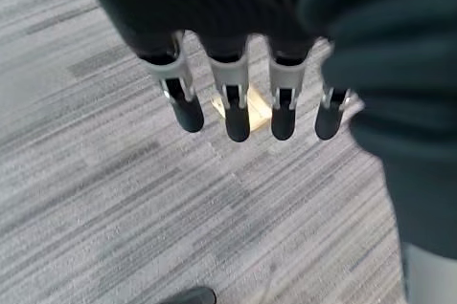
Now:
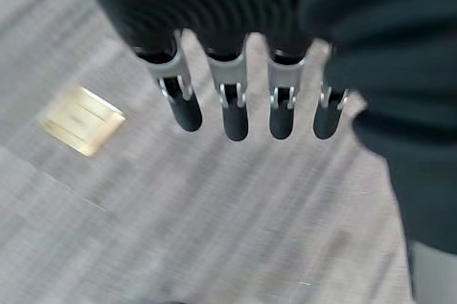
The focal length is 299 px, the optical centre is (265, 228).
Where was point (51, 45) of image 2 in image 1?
hidden
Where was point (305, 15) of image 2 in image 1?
on the gripper
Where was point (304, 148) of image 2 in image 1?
hidden
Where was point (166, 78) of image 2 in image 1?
on the gripper
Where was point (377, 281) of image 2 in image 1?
out of view
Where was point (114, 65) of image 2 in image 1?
hidden
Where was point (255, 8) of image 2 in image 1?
on the gripper
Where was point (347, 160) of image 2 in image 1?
hidden
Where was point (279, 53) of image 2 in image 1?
on the gripper
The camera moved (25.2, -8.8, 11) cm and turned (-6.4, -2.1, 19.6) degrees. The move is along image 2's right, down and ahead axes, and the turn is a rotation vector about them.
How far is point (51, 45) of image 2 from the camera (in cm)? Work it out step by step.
Match in image 1: hidden, so can't triangulate
Depth by eye: about 64.4 cm
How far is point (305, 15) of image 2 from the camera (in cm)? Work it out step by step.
Match in image 1: it moves with the camera, so can't triangulate
Depth by eye: about 6.4 cm
